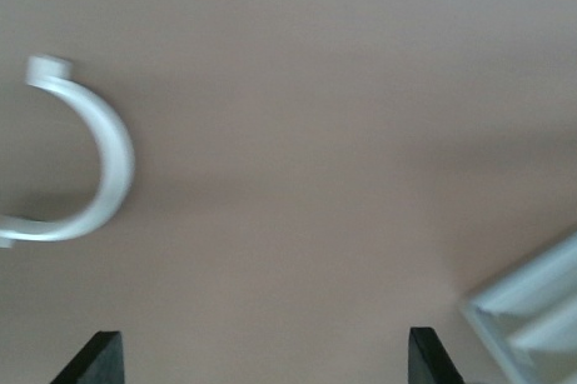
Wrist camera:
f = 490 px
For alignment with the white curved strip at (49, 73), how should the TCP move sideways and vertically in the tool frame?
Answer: Left: 8.4 inches; up: 4.5 inches
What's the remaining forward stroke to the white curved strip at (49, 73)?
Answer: ~11.0 inches
